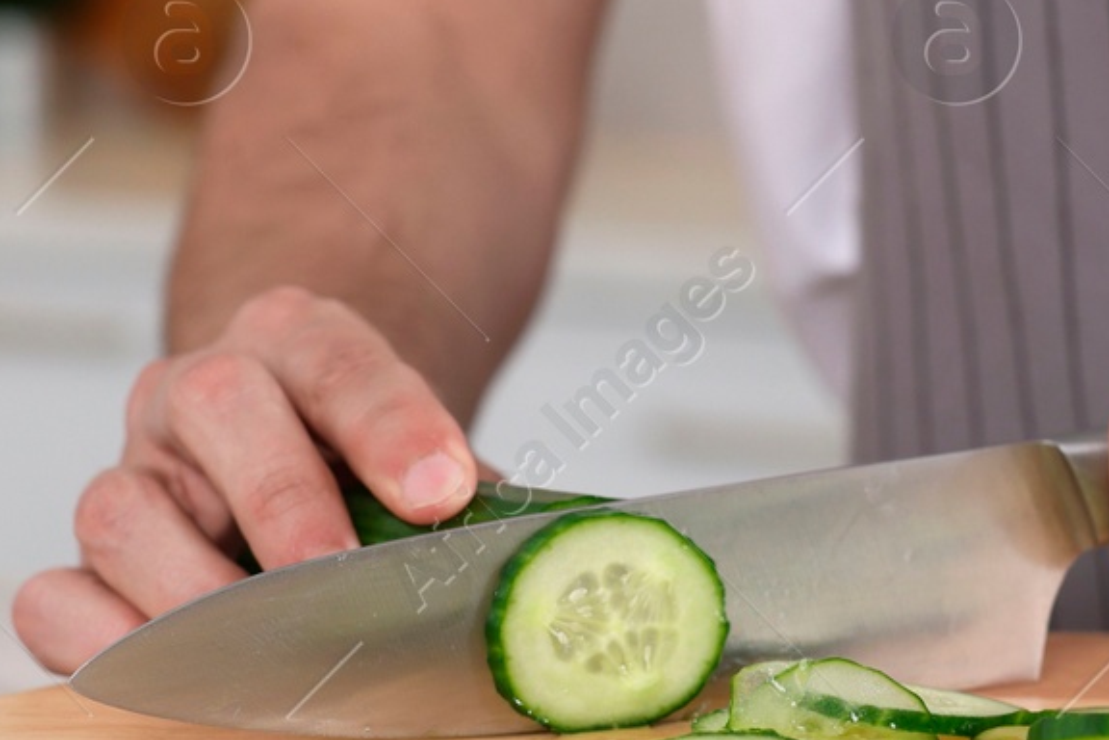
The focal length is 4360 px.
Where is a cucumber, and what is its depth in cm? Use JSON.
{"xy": [472, 515], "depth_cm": 81.4}
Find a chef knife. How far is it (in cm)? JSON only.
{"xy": [773, 554], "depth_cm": 79.5}
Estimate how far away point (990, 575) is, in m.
0.809
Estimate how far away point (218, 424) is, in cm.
83.9
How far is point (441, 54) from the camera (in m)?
1.060
